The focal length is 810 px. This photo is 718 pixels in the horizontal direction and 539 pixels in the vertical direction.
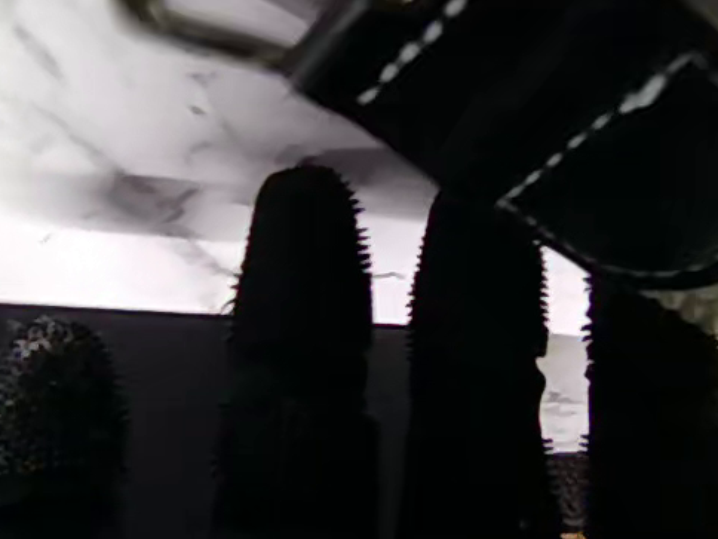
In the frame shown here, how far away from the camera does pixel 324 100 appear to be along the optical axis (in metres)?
0.10

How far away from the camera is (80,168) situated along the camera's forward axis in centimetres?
13.0

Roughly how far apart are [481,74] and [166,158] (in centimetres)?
5.8

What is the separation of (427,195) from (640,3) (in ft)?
0.21

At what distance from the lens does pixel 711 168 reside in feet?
0.30

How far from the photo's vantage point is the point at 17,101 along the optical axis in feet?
0.37

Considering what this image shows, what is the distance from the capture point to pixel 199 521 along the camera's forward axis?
0.568ft

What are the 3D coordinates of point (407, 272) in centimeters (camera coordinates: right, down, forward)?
(1.0, 0.1, 16.8)

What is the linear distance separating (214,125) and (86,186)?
30 mm

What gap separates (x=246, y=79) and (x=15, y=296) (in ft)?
0.32

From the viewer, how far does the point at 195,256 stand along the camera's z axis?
160 millimetres

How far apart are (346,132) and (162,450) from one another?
0.307 feet

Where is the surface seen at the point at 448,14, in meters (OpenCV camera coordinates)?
(0.009, -0.026, 0.082)

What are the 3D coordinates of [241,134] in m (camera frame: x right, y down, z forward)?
(-0.017, -0.019, 0.120)

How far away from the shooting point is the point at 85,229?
0.15 meters

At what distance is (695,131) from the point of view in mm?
89

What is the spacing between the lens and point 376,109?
0.09m

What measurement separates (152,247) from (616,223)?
0.09 meters
